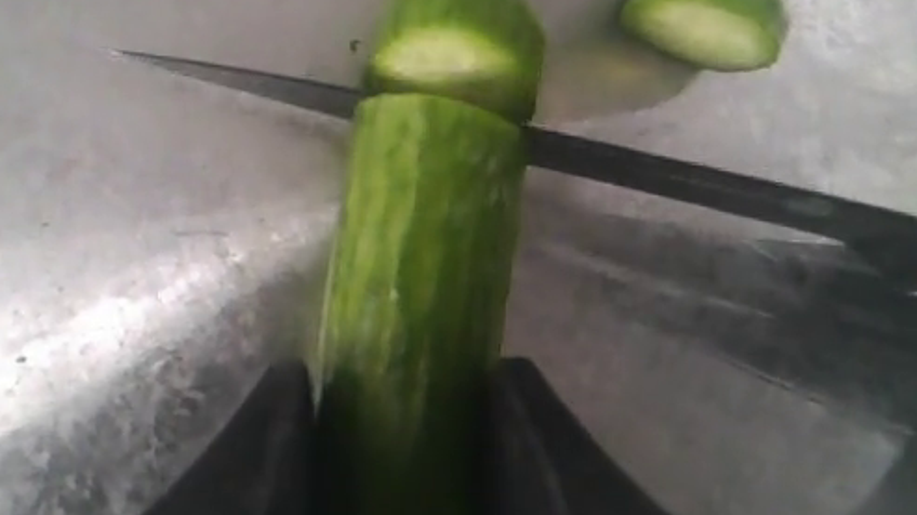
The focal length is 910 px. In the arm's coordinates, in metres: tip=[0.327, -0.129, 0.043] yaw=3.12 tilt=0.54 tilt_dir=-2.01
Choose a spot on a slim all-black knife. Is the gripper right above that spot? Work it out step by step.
Slim all-black knife: pixel (651, 173)
Where the gripper would land: (400, 428)
Gap right in the image: about 0.047 m
Gap up in the image: about 0.037 m
Image right, in the arm's axes = (cos(yaw), sin(yaw)) = (cos(3.12), sin(3.12)) = (-1.000, 0.022)
Image up, in the arm's axes = (-sin(yaw), cos(yaw)) = (-0.022, -1.000)
Move = gap right * image right + gap up * image up = 0.047 * (-1.000, 0.022) + 0.037 * (-0.022, -1.000) = (-0.048, -0.036) m
Goal = tip + move = (0.327, -0.129) + (-0.048, -0.036) = (0.279, -0.165) m
Distance to move = sqrt((-0.048)^2 + (-0.036)^2) = 0.060 m
Lined up (within 0.02 m)? 0.060 >= 0.02, so no
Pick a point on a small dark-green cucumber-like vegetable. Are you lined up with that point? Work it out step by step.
Small dark-green cucumber-like vegetable: pixel (419, 339)
Where the gripper would land: (400, 428)
Gap right in the image: about -0.001 m
Gap up in the image: about 0.012 m
Image right, in the arm's axes = (cos(yaw), sin(yaw)) = (cos(3.12), sin(3.12)) = (-1.000, 0.022)
Image up, in the arm's axes = (-sin(yaw), cos(yaw)) = (-0.022, -1.000)
Move = gap right * image right + gap up * image up = -0.001 * (-1.000, 0.022) + 0.012 * (-0.022, -1.000) = (0.001, -0.012) m
Goal = tip + move = (0.327, -0.129) + (0.001, -0.012) = (0.328, -0.141) m
Distance to move = sqrt(0.001^2 + (-0.012)^2) = 0.012 m
Lined up (within 0.02 m)? 0.012 < 0.02, so yes
